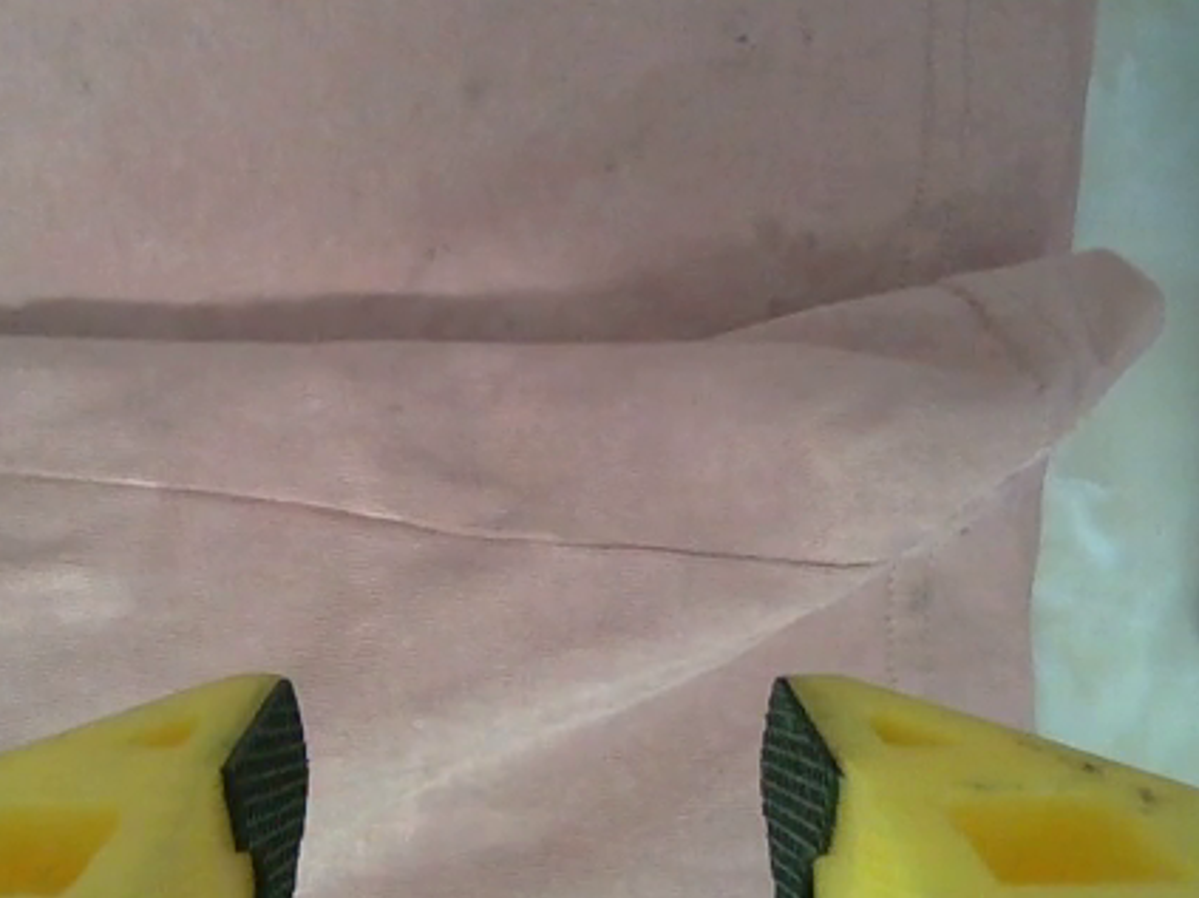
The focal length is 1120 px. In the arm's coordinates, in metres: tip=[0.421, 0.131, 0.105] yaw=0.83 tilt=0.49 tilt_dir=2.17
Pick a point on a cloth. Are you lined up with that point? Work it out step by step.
Cloth: at (534, 573)
Going straight down, the gripper lands at: (465, 537)
Gap right in the image ≈ 0.012 m
Gap up in the image ≈ -0.007 m
Image right, in the arm's axes = (cos(yaw), sin(yaw)) = (cos(0.83), sin(0.83)) = (0.675, 0.738)
Image up, in the arm's axes = (-sin(yaw), cos(yaw)) = (-0.738, 0.675)
Move = gap right × image right + gap up × image up = 0.012 × (0.675, 0.738) + (-0.007) × (-0.738, 0.675) = (0.013, 0.004) m
New position = tip + move = (0.421, 0.131) + (0.013, 0.004) = (0.434, 0.135) m
Length of the move = √(0.013² + 0.004²) = 0.014 m
Lined up (within 0.02 m)? 0.014 < 0.02, so yes
